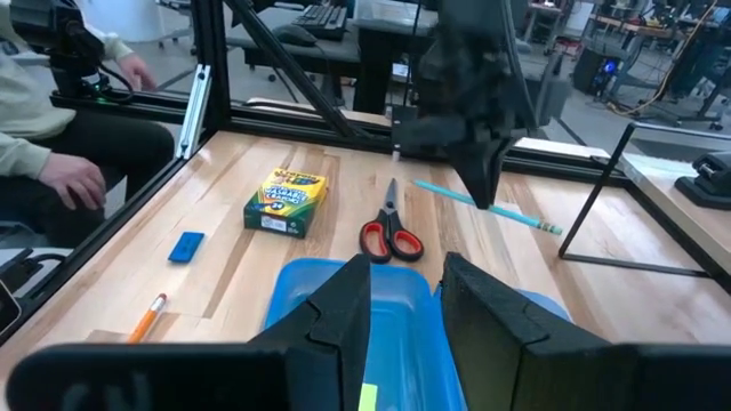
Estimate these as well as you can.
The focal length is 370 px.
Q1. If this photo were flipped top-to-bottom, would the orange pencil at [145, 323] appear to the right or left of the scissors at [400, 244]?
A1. Left.

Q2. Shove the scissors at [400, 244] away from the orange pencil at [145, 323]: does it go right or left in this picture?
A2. Right.

